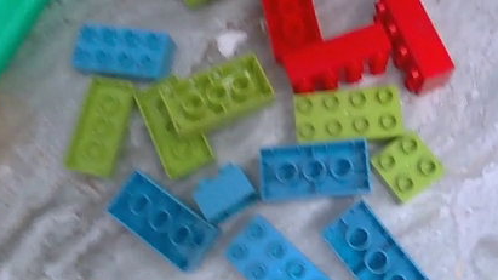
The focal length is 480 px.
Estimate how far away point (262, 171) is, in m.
0.281
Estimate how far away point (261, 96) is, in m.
0.299
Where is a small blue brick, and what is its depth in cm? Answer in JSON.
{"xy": [261, 253], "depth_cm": 27.4}
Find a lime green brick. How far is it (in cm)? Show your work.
Pixel: (350, 114)
Edge pixels: (296, 121), (401, 110)
Apparent size = √((401 − 296)² + (121 − 110)²) = 106 px
Actual size ≈ 6.3 cm
Depth = focal length × actual size / apparent size = 480 × 6.3 / 106 = 28.5 cm
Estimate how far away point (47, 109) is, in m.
0.334
